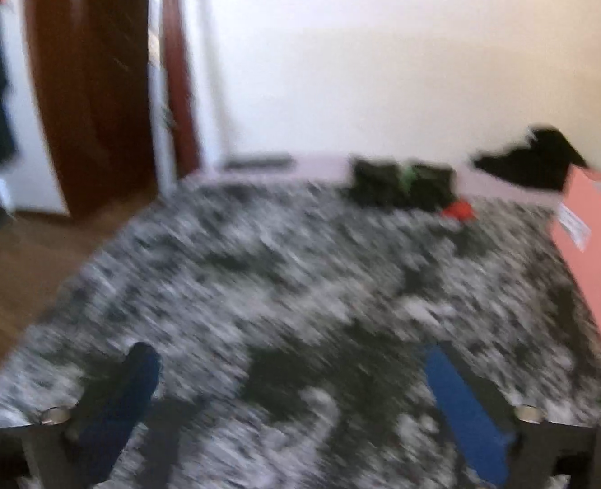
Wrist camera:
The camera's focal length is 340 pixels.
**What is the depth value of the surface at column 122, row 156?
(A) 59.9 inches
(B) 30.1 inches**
(A)

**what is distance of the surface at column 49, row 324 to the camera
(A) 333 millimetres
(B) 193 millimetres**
(A)

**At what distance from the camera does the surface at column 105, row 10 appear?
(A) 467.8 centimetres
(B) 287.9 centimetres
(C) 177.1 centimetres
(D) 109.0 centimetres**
(D)

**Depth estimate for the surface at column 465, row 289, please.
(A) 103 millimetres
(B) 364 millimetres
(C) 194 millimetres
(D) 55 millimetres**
(B)

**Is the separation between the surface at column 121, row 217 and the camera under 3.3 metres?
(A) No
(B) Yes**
(B)

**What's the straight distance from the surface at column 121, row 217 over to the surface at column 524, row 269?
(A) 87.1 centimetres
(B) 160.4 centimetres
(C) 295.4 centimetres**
(B)

